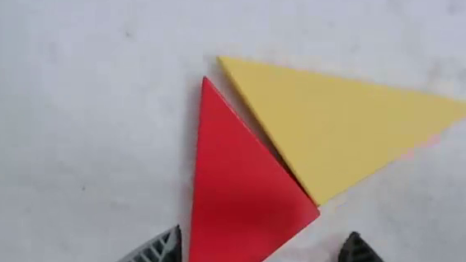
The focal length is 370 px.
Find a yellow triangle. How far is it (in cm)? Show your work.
Pixel: (335, 120)
Edge pixels: (320, 204), (344, 78)
Size in pixels = √((344 - 320)² + (204 - 78)²) = 128 px
Physical size ≈ 4.5 cm
Depth = focal length · physical size / size in pixels = 370 · 4.5 / 128 = 13.0 cm
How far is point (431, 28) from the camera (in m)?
0.137
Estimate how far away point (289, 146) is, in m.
0.132
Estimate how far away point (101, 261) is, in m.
0.153
